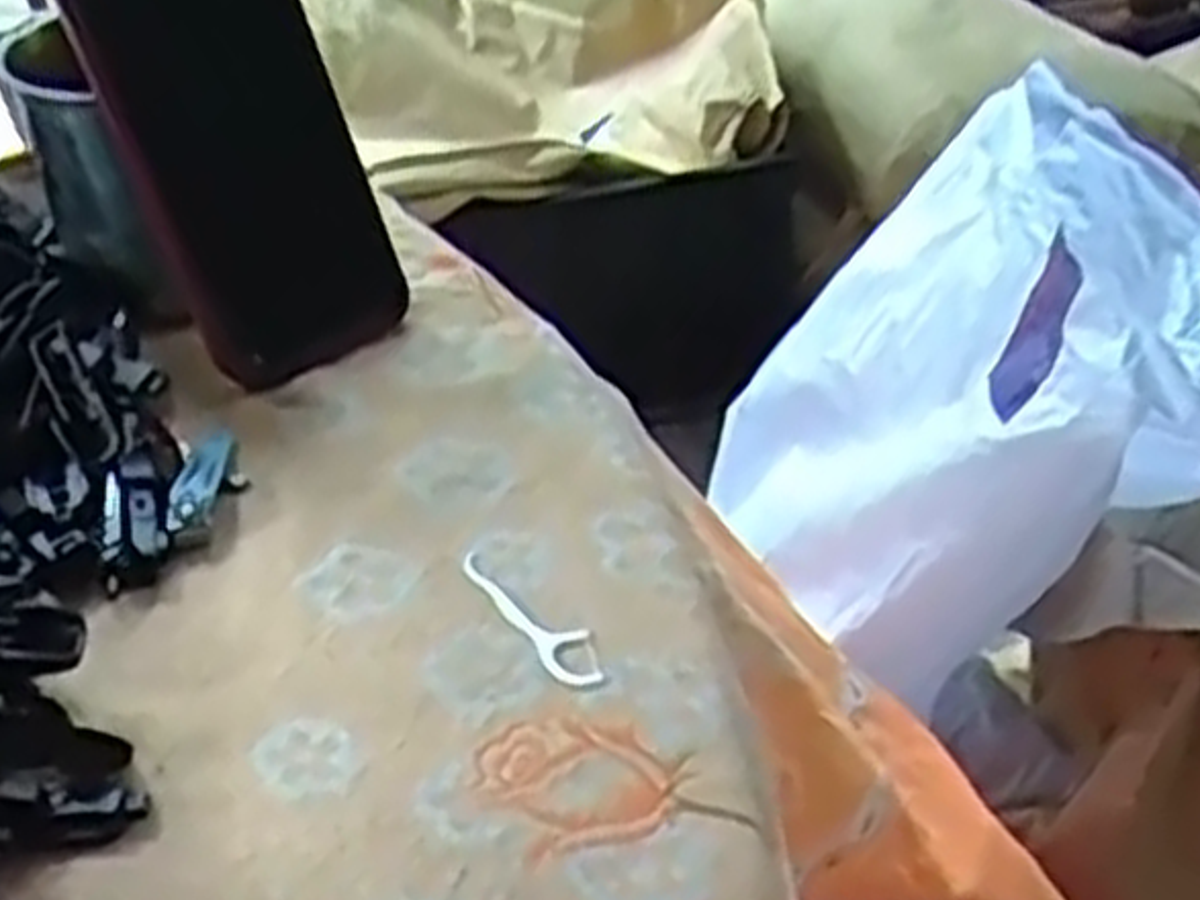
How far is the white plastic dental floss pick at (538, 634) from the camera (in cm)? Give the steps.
Opposite edges: (473, 551), (589, 688)
Actual span ~ 5.3 cm
Span in the image = sqrt((589 - 473)**2 + (688 - 551)**2) = 180 px
Focal length ~ 1550 px
Depth = focal length * actual span / span in the image = 1550 * 5.3 / 180 = 45.6 cm
